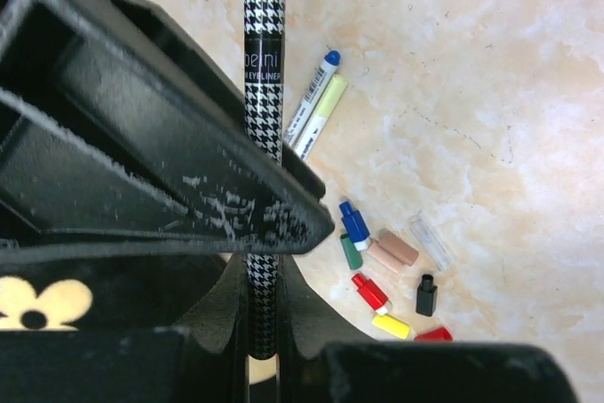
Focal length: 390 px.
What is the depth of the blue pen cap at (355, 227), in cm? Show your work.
Real size ≈ 3.6 cm
Edge pixels: (343, 202), (363, 242)
Size in pixels = √((363 − 343)² + (242 − 202)²) = 45 px
Depth = focal length × real size / size in pixels = 390 × 3.6 / 45 = 31.2 cm
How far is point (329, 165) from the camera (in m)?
0.316
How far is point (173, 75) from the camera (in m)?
0.082
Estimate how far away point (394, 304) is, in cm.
33.1
